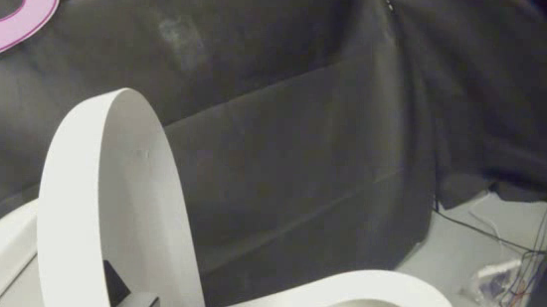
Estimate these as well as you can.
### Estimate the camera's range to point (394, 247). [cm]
roughly 98.0 centimeters

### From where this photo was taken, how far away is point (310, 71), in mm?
roughly 781 millimeters

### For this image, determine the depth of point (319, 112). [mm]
roughly 799 millimeters

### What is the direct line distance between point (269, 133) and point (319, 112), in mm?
roughly 158 millimeters

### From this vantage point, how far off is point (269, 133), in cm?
roughly 73.0 centimeters

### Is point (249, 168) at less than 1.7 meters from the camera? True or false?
true

